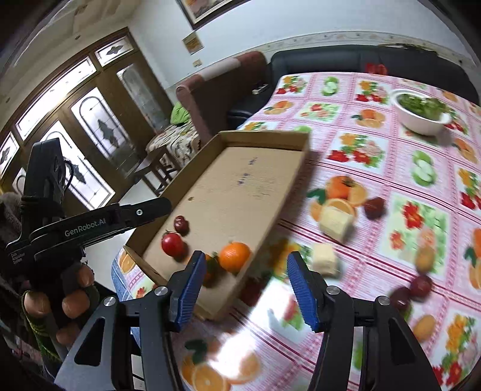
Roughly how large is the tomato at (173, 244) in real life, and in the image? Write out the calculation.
Real span ≈ 3.4 cm
Opposite edges: (173, 232), (173, 257)
Span in the image = 257 - 232 = 25 px
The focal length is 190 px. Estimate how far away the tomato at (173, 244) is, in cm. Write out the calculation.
Distance = focal length × real span / span in the image = 190 × 3.4 / 25 = 25.8 cm
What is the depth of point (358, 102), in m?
0.341
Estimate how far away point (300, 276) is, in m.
0.092
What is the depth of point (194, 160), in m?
0.351
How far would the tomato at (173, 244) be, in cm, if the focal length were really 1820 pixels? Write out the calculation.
Distance = focal length × real span / span in the image = 1820 × 3.4 / 25 = 247.5 cm
